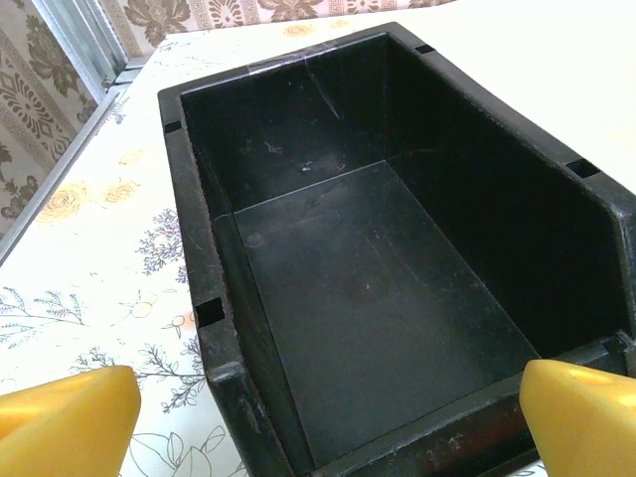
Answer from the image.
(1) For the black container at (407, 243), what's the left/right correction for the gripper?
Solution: That's 4.2 centimeters right.
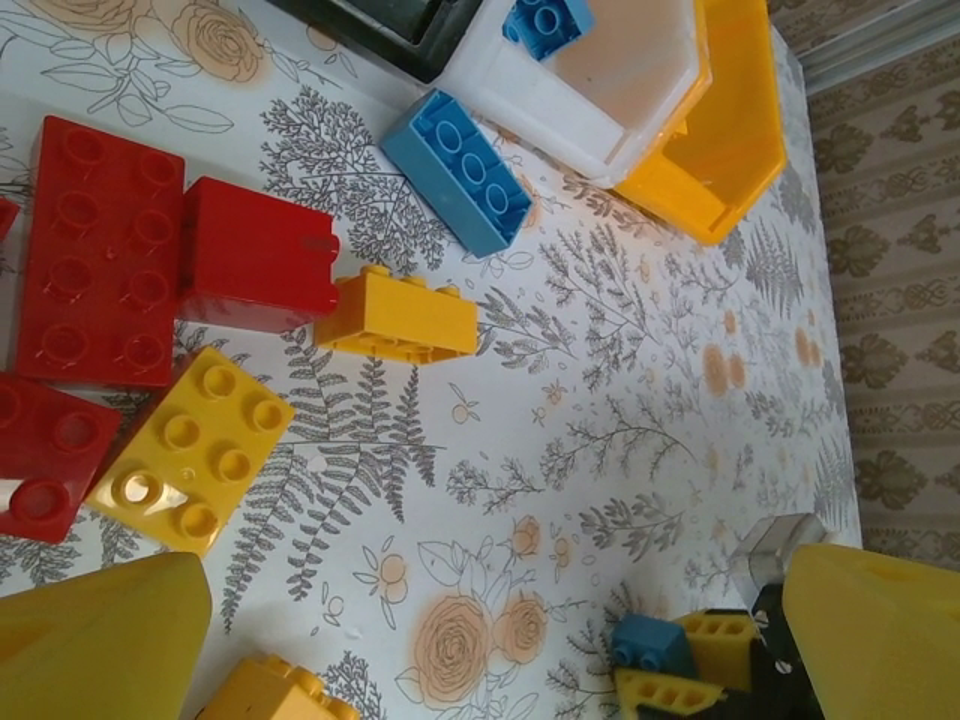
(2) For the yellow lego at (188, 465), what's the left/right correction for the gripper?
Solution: That's 7.8 centimeters left.
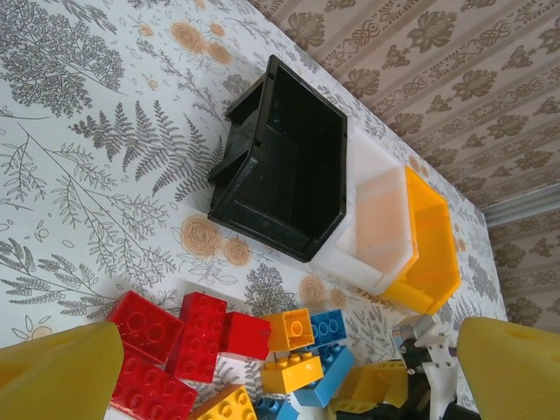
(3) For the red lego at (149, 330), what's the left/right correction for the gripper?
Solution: That's 9.7 centimeters left.
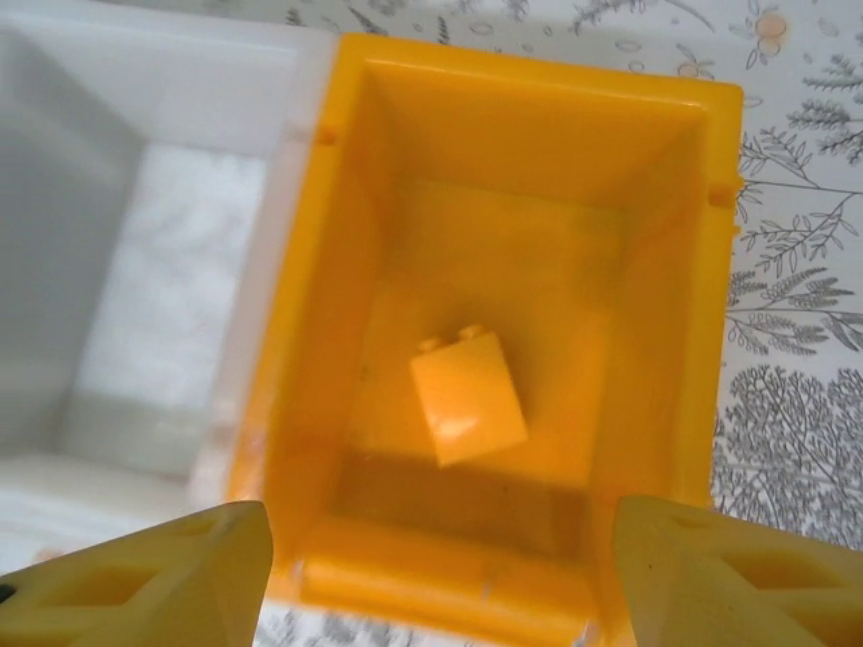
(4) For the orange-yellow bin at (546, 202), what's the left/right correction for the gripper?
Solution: That's 4.7 centimeters right.
